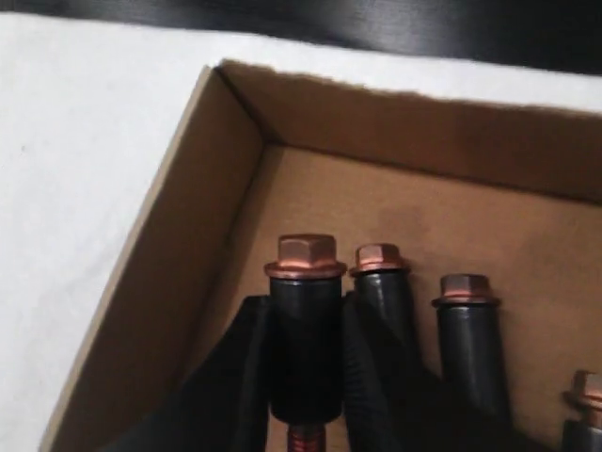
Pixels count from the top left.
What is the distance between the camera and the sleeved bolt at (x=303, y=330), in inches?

4.1 inches

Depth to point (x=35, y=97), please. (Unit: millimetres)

255 millimetres

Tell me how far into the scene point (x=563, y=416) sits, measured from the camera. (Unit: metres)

0.146 metres

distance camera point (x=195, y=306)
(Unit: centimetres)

18.1 centimetres

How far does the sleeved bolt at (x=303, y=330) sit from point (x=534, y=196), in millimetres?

114 millimetres

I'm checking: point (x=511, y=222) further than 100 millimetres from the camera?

yes

